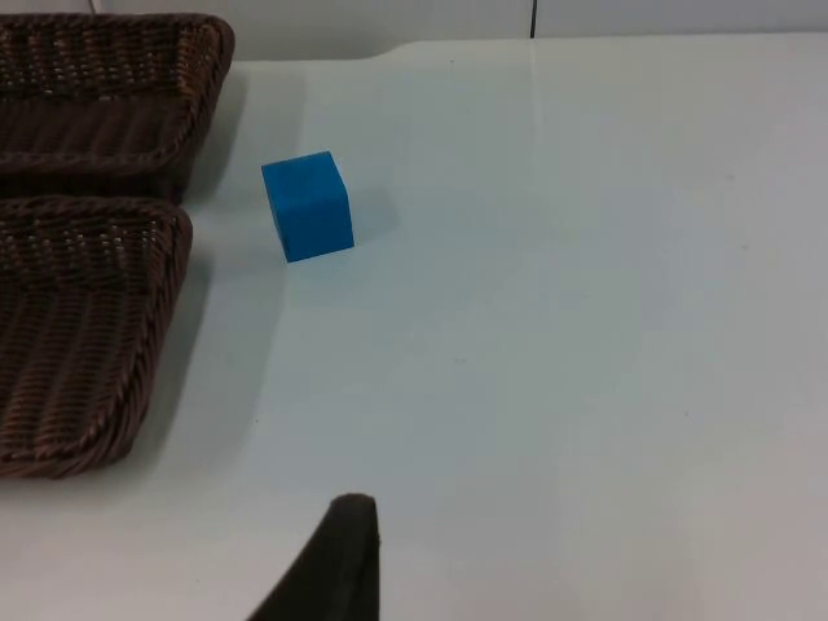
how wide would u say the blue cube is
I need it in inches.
2.0 in

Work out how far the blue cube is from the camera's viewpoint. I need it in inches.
20.6 in

